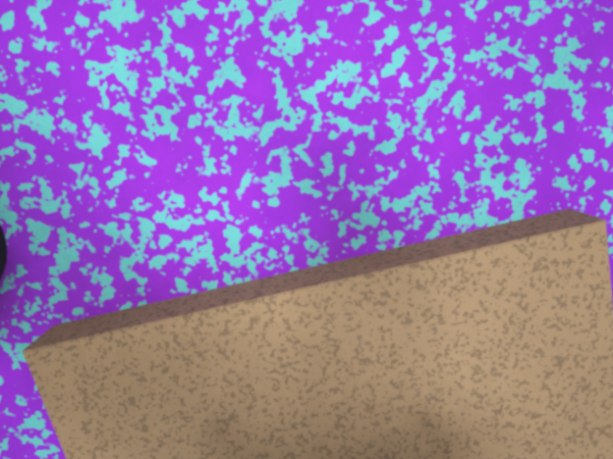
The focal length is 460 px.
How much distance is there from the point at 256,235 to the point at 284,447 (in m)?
0.098

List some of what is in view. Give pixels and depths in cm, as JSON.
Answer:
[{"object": "box", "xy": [359, 362], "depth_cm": 20.0}]

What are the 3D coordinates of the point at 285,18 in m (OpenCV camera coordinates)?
(-0.009, -0.089, 0.194)

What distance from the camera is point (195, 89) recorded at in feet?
0.656

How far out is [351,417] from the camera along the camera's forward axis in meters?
0.206

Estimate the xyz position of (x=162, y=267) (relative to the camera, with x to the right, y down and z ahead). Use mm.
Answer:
(-68, 18, 217)

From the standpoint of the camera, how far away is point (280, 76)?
0.199 meters

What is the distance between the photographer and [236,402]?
203 millimetres

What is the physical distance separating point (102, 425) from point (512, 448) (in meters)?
0.186

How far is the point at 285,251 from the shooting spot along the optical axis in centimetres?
21.7

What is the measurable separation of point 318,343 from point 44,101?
0.521 ft

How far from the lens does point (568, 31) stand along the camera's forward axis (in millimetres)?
198

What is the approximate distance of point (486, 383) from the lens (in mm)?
204

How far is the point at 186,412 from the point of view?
20.4 centimetres

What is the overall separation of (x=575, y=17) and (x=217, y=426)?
0.236 metres
